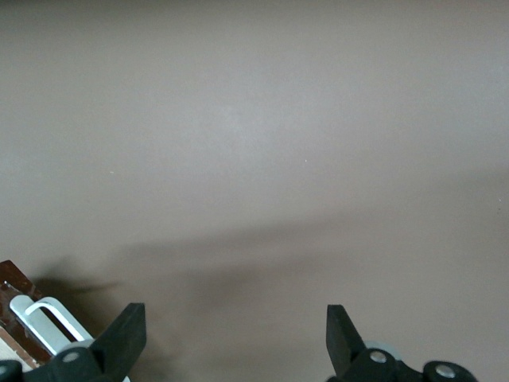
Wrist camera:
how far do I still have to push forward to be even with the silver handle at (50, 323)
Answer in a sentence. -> The remaining forward travel before the fingers are even with the silver handle at (50, 323) is 21 centimetres.
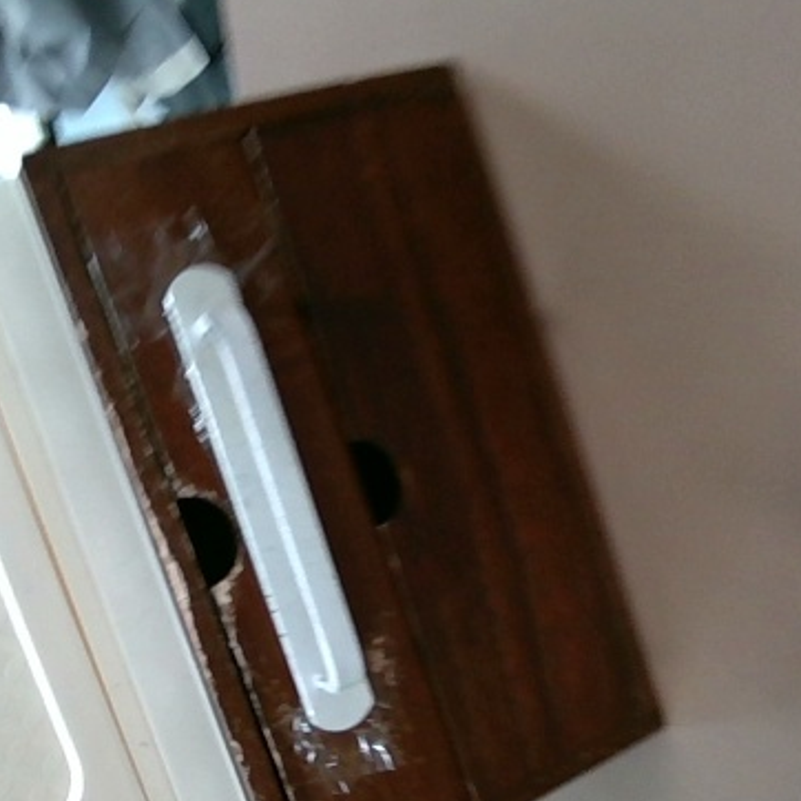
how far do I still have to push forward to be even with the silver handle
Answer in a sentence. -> The remaining forward travel before the fingers are even with the silver handle is 20 centimetres.
